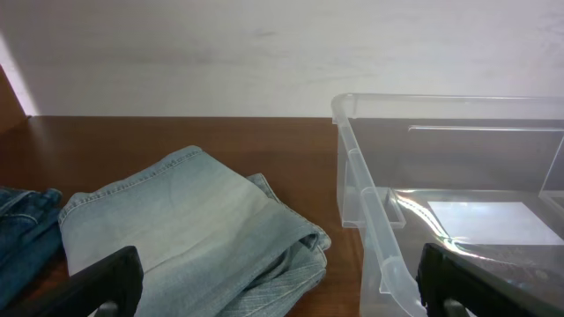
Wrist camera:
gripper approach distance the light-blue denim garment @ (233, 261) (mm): 111
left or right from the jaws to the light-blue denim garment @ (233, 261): left
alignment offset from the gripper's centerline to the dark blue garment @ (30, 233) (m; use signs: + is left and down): [0.249, 0.117]
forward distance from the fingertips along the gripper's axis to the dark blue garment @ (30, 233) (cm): 14.7
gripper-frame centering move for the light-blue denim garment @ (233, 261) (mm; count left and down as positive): [42, 115]
